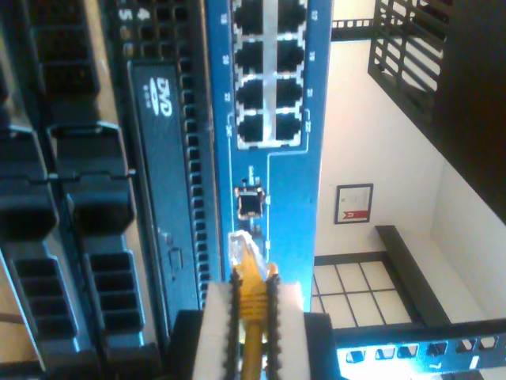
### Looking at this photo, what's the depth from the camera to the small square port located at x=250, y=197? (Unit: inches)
About 8.1 inches.

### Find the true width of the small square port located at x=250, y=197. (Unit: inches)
Roughly 0.4 inches.

